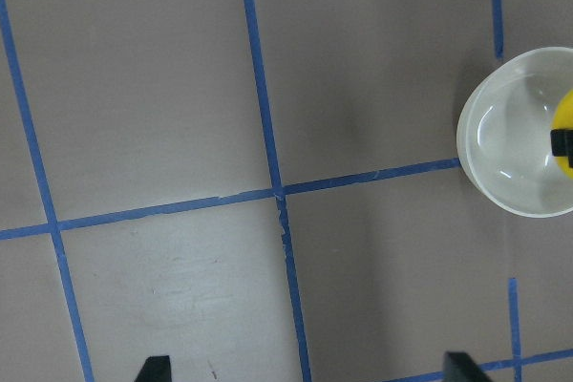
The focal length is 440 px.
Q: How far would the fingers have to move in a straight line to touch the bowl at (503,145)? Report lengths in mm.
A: 396 mm
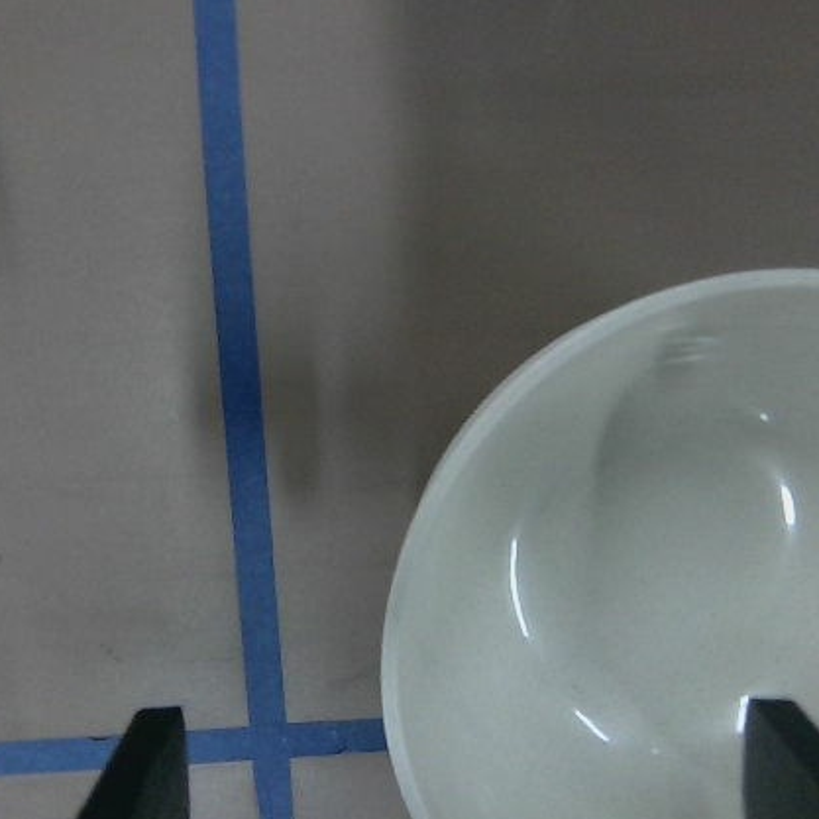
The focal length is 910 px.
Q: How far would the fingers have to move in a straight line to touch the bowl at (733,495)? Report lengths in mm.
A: 107 mm
